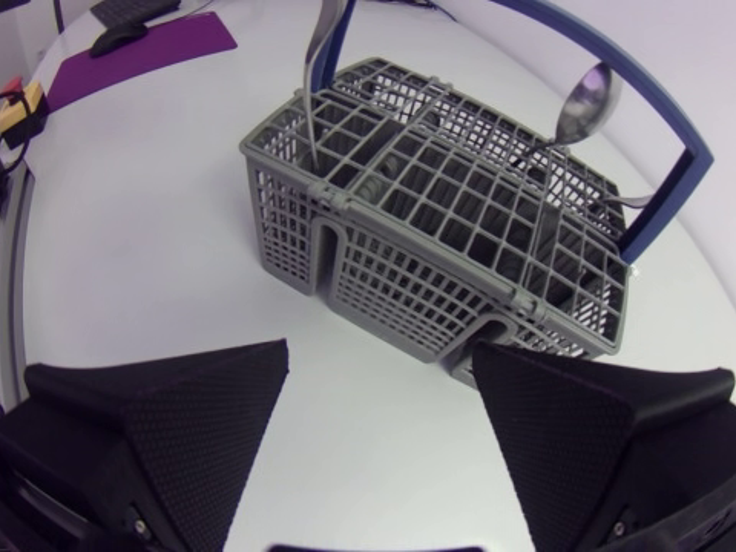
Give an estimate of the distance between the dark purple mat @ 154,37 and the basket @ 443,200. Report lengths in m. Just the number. 0.657
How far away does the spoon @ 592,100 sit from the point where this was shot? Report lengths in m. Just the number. 0.127
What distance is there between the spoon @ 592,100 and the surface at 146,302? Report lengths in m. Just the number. 0.315
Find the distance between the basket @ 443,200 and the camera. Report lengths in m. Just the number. 0.169
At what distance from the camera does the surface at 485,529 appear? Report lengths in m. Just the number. 0.186
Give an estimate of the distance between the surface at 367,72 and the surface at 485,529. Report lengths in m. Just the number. 0.330
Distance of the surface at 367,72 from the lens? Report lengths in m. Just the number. 0.212
